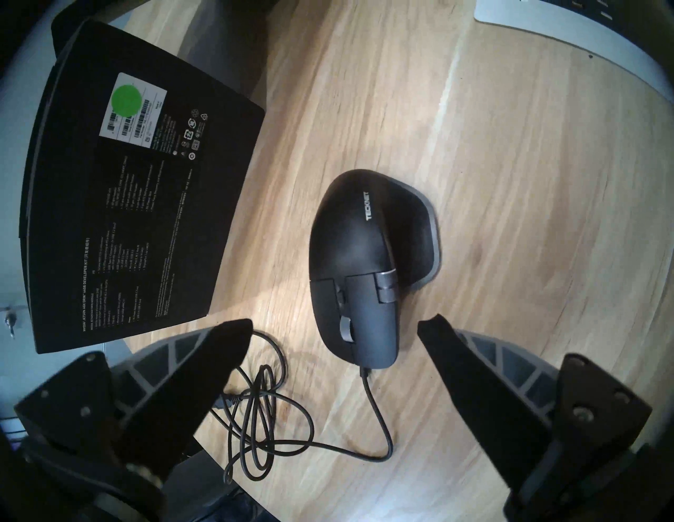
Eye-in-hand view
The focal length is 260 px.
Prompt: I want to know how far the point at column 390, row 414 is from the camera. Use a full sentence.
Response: The image puts the point at column 390, row 414 at a depth of 17.0cm.

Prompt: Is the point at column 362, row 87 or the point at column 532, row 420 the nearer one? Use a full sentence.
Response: Of the point at column 532, row 420 and the point at column 362, row 87, the one nearer the lens is the point at column 532, row 420.

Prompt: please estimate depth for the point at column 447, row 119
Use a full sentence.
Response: The point at column 447, row 119 is at a depth of 15.0cm.

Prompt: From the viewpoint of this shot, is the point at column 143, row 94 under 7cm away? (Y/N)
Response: N

